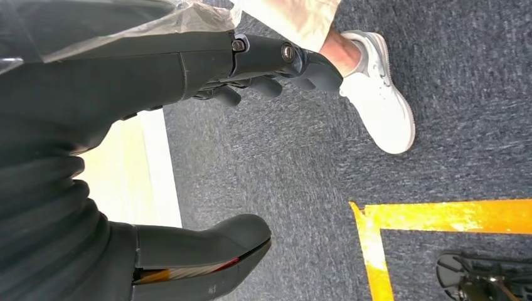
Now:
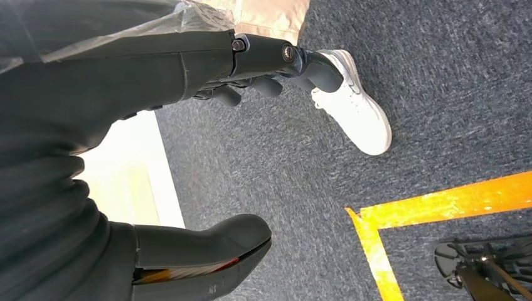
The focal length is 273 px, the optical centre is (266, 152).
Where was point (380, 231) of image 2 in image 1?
[382, 231]
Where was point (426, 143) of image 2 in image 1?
[451, 149]
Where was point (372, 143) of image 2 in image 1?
[395, 142]
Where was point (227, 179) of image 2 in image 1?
[226, 151]
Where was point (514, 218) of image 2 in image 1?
[530, 242]
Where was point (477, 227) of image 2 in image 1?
[488, 244]
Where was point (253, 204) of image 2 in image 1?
[250, 182]
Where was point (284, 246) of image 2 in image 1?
[277, 228]
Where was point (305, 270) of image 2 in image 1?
[296, 255]
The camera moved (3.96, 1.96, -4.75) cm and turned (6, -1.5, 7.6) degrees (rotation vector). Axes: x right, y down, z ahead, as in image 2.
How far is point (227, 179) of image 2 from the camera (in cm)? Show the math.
Same point in image 1: (226, 151)
Lens distortion: small
Corrected for the turn = (226, 151) rotated by (-6, 1.5, -7.6) degrees = (235, 184)
Shift in x = 235 - 227 = 8 px, too small to triangulate
Estimated depth ≈ 109.5 cm
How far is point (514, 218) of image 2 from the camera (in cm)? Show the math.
Same point in image 1: (530, 242)
Lens distortion: small
Corrected for the turn = (530, 242) rotated by (-6, 1.5, -7.6) degrees = (566, 239)
Shift in x = 566 - 514 = 52 px
Pixels from centre = 566 - 266 = 300 px
Depth = (focal length × move right - pixels from centre × move ahead) / shift = (273 × 3.96 - 300 × (-4.75)) / 52 = (1081.08 - (-1425)) / 52 = 2506.08 / 52 = 48.2 cm
